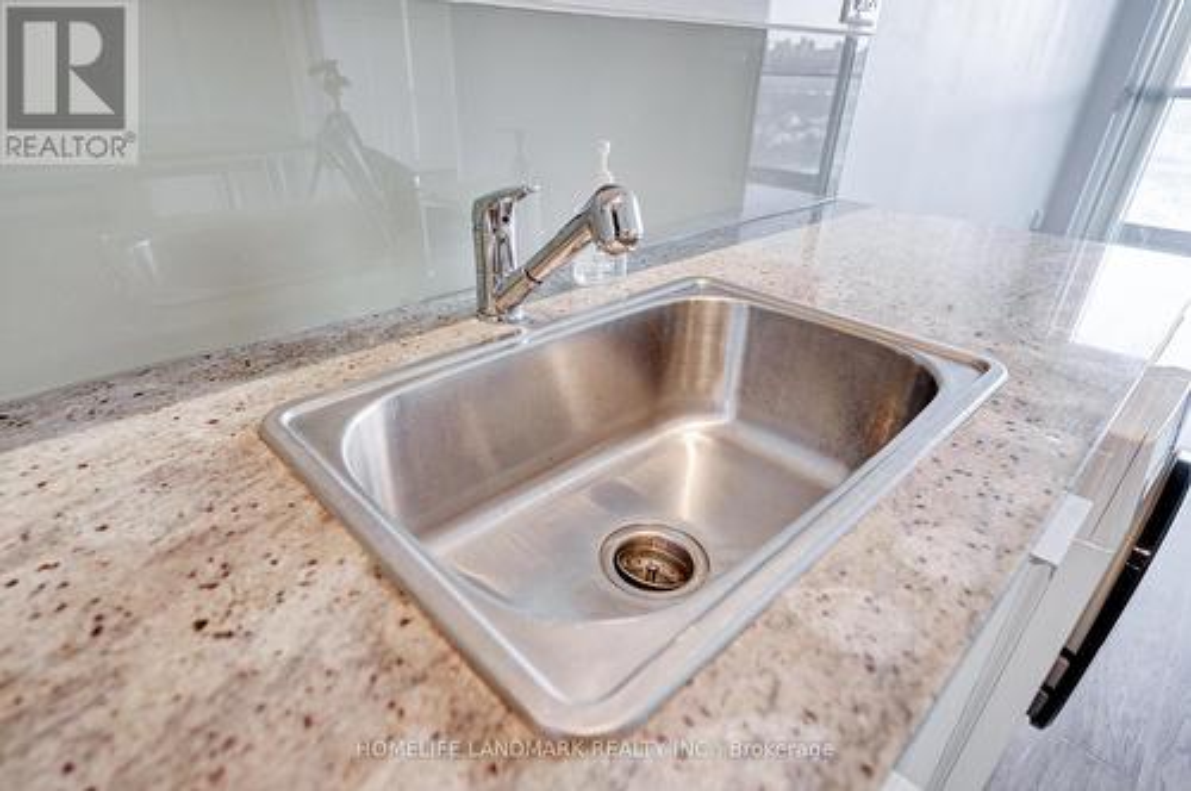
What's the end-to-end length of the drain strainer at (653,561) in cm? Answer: 10.8 cm.
